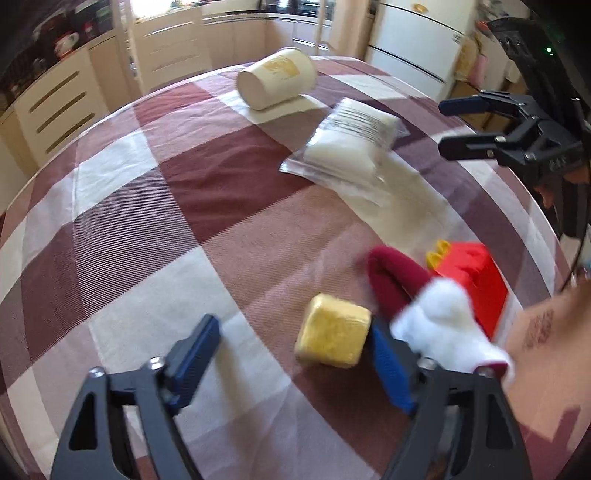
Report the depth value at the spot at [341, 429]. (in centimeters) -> Roughly 9.7 centimeters.
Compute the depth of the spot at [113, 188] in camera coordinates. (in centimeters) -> Roughly 15.2 centimeters.
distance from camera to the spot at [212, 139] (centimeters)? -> 19.0 centimeters from the camera.
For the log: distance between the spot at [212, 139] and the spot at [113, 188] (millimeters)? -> roughly 105 millimeters
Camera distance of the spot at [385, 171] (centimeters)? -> It's about 19.2 centimeters away.
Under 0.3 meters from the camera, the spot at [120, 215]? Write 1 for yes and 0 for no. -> 1
